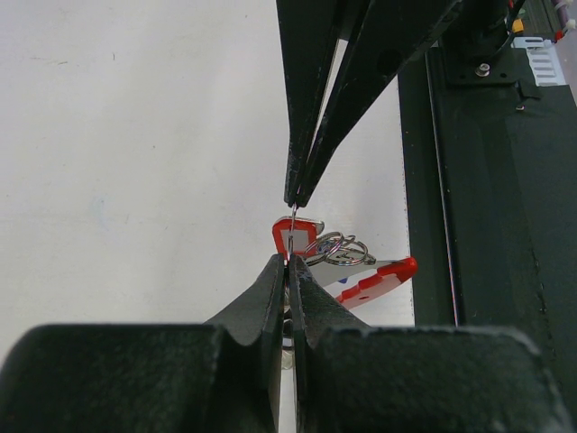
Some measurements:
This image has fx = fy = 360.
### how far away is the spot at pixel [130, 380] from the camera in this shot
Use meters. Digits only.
0.031

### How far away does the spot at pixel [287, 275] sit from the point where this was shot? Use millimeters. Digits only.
126

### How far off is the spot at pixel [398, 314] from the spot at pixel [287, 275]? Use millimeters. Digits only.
190

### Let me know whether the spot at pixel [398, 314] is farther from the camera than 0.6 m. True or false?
false

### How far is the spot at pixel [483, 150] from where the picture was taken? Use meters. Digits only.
0.335

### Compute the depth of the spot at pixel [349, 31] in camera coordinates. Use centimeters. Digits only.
11.0

